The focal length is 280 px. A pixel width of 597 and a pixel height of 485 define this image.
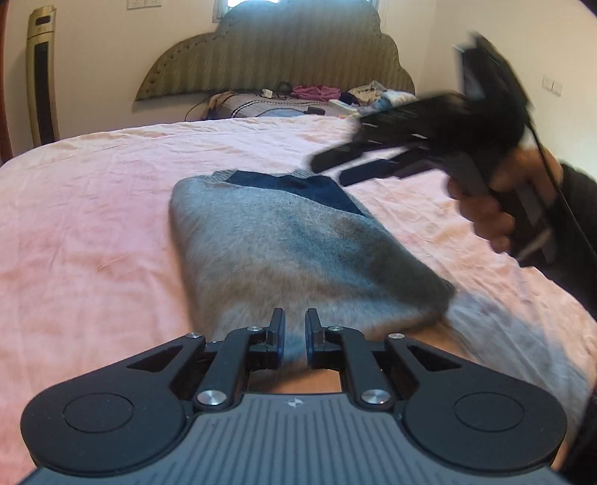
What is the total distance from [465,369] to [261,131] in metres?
0.641

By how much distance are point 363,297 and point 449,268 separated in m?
0.149

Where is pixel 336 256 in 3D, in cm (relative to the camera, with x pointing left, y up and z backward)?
(-3.7, -0.7, -24.3)

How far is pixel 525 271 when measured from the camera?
31.1 centimetres

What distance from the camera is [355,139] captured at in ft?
0.595

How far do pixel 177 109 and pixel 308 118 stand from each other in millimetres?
816

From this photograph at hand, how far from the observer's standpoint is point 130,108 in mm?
1056

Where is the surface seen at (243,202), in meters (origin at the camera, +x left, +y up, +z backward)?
(0.050, 0.045, -0.268)

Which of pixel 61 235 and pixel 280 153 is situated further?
pixel 280 153

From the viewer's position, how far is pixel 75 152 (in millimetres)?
440

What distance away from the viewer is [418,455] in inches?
1.54

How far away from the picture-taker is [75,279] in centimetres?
20.6

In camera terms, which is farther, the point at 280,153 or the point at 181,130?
the point at 181,130

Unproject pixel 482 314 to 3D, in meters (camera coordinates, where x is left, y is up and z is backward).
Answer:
(-0.198, -0.069, -0.241)

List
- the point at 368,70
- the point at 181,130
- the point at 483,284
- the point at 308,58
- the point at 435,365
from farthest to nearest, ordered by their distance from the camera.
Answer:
the point at 368,70
the point at 308,58
the point at 181,130
the point at 483,284
the point at 435,365

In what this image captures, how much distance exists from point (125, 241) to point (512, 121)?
366 millimetres

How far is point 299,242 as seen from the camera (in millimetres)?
238

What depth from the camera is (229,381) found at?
2.62 inches

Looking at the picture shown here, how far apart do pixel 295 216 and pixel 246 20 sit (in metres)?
1.394

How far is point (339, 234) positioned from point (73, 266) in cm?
27.1

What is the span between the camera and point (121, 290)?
211 millimetres

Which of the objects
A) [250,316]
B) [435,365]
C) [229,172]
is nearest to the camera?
[435,365]
